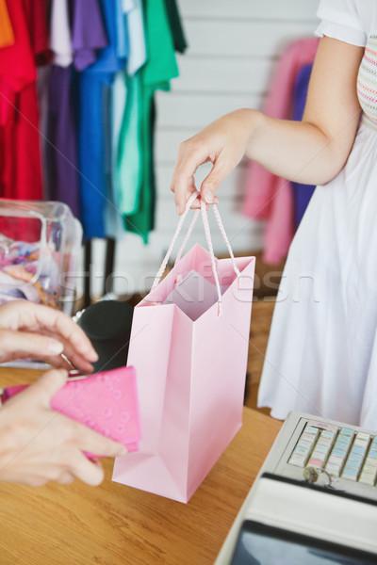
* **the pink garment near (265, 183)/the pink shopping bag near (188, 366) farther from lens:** the pink garment
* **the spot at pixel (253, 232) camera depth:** 7.9 feet
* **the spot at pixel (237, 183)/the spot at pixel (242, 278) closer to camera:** the spot at pixel (242, 278)
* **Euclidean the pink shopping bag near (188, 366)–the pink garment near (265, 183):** 4.6 feet
